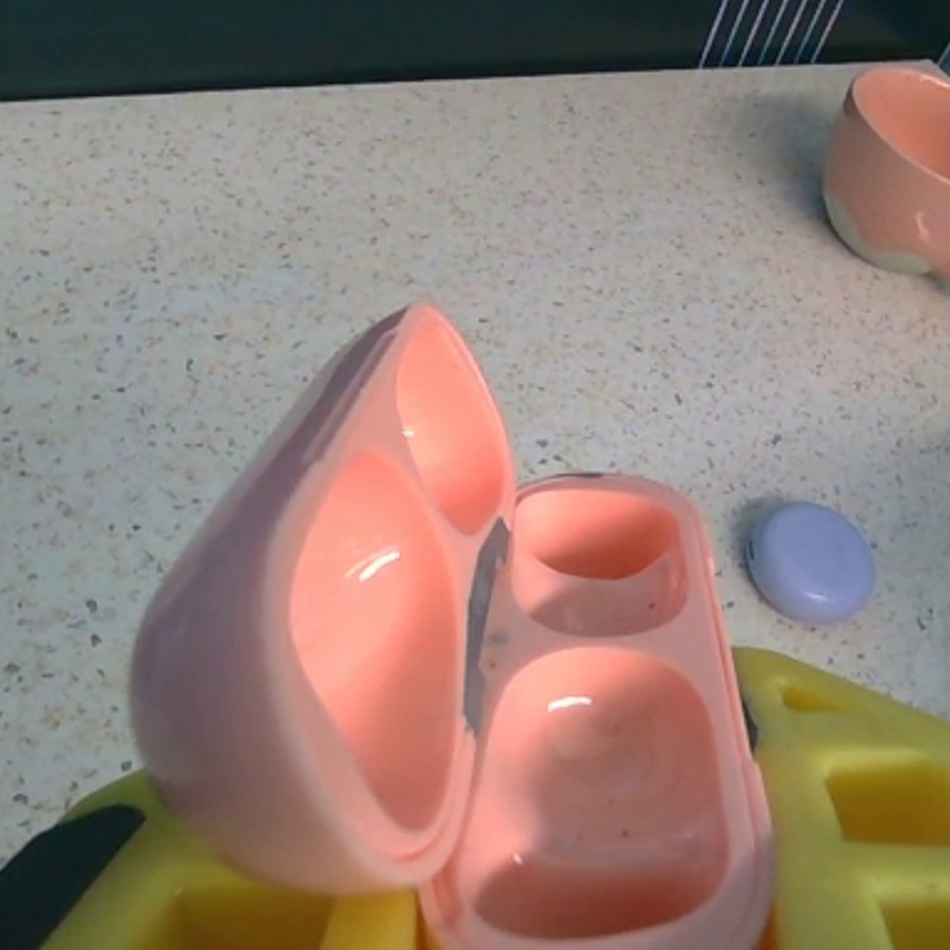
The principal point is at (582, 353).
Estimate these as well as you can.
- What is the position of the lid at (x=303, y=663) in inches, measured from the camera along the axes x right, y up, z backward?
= [-0.7, -0.7, -2.3]
